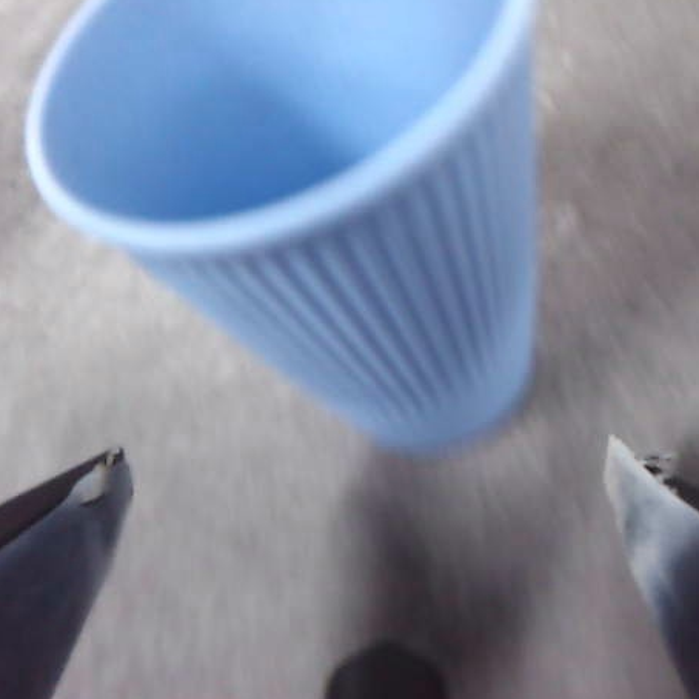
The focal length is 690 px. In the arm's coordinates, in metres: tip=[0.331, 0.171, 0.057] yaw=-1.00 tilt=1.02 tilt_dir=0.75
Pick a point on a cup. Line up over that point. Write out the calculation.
Cup: pixel (334, 228)
Spot straight below the gripper: (374, 467)
Gap right in the picture ≈ 0.013 m, after correcting for the viewing angle (in raw pixels, the point is left of the landing spot)
Gap up in the picture ≈ 0.000 m
Picture right, in the arm's axes = (cos(yaw), sin(yaw)) = (cos(-1.00), sin(-1.00)) = (0.540, -0.841)
Picture up, in the arm's axes = (-sin(yaw), cos(yaw)) = (0.841, 0.540)
Move = gap right × picture right + gap up × picture up = 0.013 × (0.540, -0.841) + 0.000 × (0.841, 0.540) = (0.007, -0.011) m
New position = tip + move = (0.331, 0.171) + (0.007, -0.011) = (0.338, 0.160) m
Length of the move = √(0.007² + (-0.011)²) = 0.013 m
Lined up before the move (within 0.02 m)? 0.013 < 0.02, so yes
